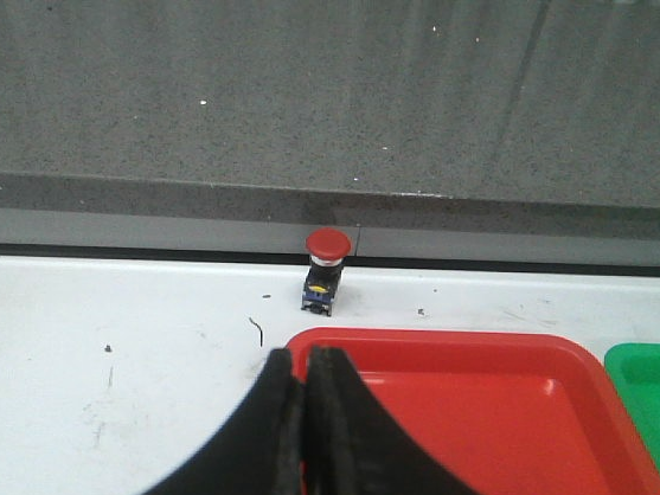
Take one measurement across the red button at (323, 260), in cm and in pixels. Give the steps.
Physical size ≈ 8.0 cm
Edges: (309, 310), (333, 229)
Apparent size = √((333 − 309)² + (310 − 229)²) = 84 px
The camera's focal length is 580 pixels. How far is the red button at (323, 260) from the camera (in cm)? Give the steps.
Depth = focal length × physical size / apparent size = 580 × 8.0 / 84 = 55.2 cm
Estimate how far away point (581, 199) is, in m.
0.547
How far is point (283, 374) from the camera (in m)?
0.106
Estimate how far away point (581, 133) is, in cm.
65.0
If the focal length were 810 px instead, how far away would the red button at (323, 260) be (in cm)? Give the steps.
Depth = focal length × physical size / apparent size = 810 × 8.0 / 84 = 77.1 cm
